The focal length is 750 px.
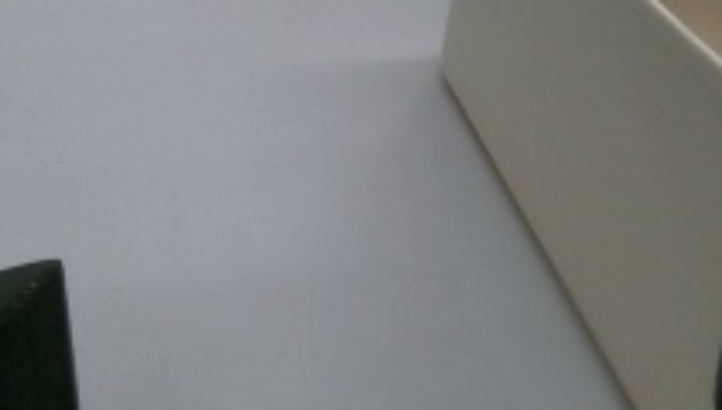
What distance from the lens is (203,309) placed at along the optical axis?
0.661 feet

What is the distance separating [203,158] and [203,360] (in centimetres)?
8.2

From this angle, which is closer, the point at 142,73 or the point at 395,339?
the point at 395,339

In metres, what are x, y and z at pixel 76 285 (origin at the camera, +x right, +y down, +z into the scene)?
(-0.079, 0.022, 0.202)

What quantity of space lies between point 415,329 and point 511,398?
0.032m

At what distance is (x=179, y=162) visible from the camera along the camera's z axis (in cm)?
24.6

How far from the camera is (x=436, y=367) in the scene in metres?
0.199

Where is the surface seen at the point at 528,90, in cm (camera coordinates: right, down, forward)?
(5.0, -3.4, 23.1)

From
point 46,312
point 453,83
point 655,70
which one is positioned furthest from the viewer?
point 453,83

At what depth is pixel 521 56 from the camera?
23.3cm

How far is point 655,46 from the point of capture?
0.166 m

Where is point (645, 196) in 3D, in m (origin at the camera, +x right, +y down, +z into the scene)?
(0.066, -0.002, 0.179)

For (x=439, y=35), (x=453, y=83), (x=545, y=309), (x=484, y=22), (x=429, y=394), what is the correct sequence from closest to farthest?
(x=429, y=394), (x=545, y=309), (x=484, y=22), (x=453, y=83), (x=439, y=35)

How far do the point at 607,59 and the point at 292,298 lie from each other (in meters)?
0.103

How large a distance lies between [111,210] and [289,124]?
74mm

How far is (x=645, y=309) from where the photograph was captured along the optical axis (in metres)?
0.185

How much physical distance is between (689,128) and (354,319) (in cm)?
9.8

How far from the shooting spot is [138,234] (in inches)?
8.60

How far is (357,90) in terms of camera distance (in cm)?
29.2

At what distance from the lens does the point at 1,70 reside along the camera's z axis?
10.57 inches

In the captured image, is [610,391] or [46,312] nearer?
[46,312]

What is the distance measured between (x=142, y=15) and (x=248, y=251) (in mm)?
142

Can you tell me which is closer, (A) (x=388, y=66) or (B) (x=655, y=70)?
(B) (x=655, y=70)
